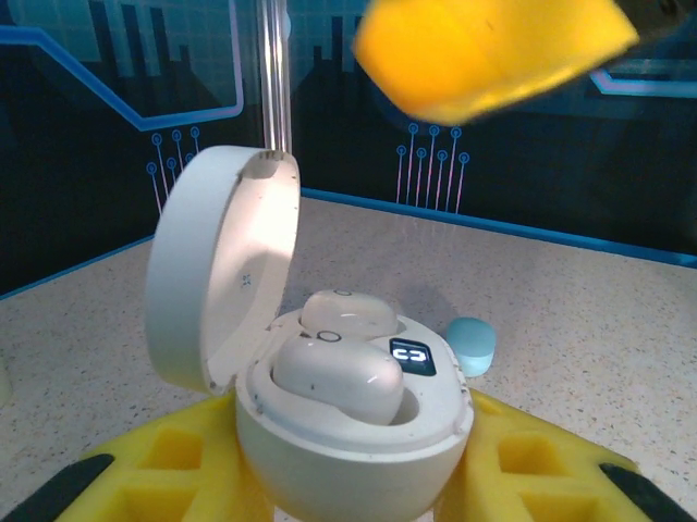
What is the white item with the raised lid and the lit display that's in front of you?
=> It is an open charging case with a pair of wireless earbuds inside.
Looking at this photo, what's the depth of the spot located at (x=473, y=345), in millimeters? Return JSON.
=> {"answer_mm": 346}
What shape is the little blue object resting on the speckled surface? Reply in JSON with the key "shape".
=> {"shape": "short cylinder"}
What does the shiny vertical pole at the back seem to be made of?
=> Polished metal
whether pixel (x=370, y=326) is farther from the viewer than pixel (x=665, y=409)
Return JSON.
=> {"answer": false}
